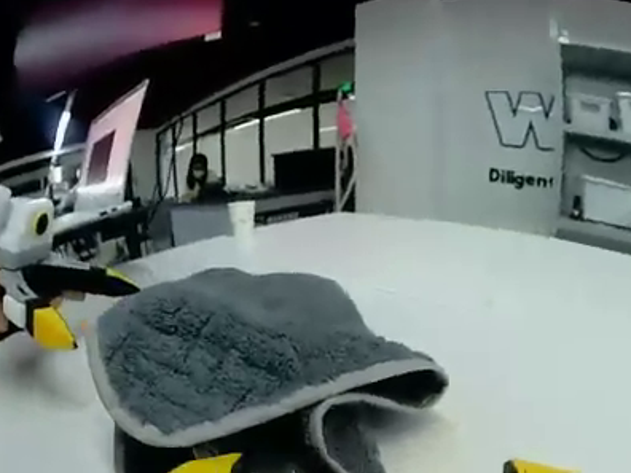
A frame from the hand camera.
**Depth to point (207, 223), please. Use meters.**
2.601 meters

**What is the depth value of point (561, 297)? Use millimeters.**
355 millimeters

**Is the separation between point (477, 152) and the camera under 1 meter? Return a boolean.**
false

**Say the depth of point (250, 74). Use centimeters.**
437.4 centimeters

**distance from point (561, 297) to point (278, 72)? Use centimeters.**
459.3 centimeters

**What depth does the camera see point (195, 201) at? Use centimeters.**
289.0 centimeters

